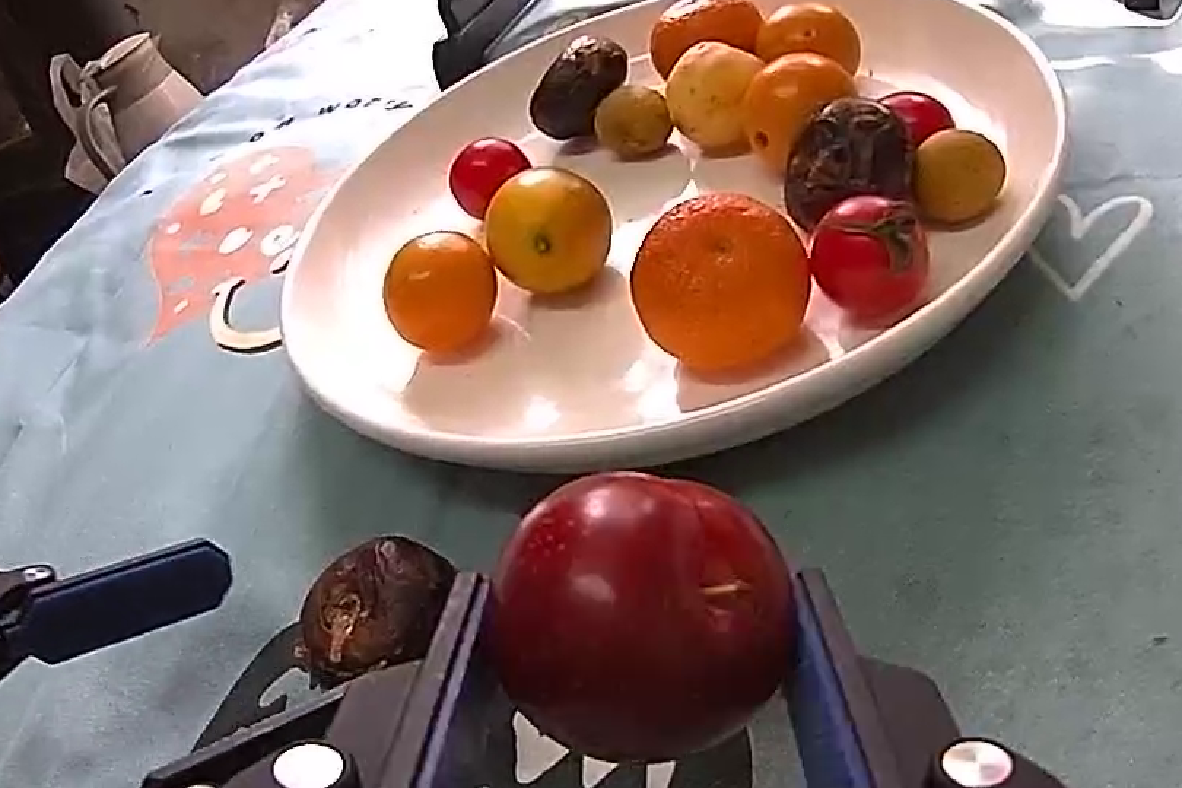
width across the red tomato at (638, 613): 3.8 centimetres.
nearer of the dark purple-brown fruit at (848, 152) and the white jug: The dark purple-brown fruit.
